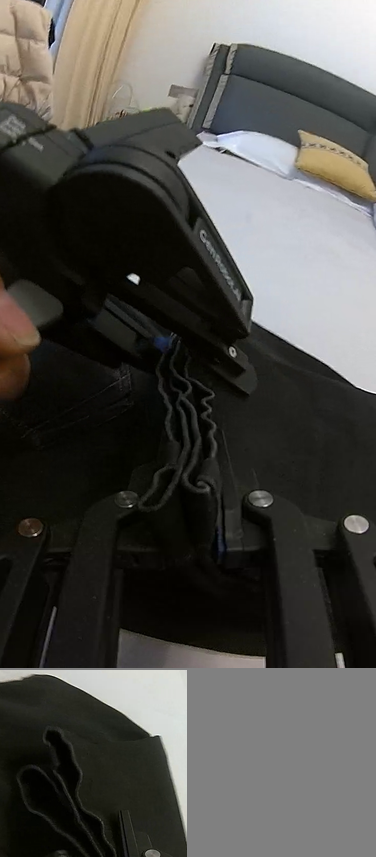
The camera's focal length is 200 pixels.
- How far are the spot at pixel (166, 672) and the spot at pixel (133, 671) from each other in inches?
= 11.4
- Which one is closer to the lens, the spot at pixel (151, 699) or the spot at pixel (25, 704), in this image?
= spot at pixel (25, 704)
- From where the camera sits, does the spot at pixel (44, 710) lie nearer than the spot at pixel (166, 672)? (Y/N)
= Y
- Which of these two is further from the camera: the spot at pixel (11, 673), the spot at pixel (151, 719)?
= spot at pixel (151, 719)
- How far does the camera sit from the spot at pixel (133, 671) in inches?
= 15.0
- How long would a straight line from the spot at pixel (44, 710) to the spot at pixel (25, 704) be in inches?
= 0.7
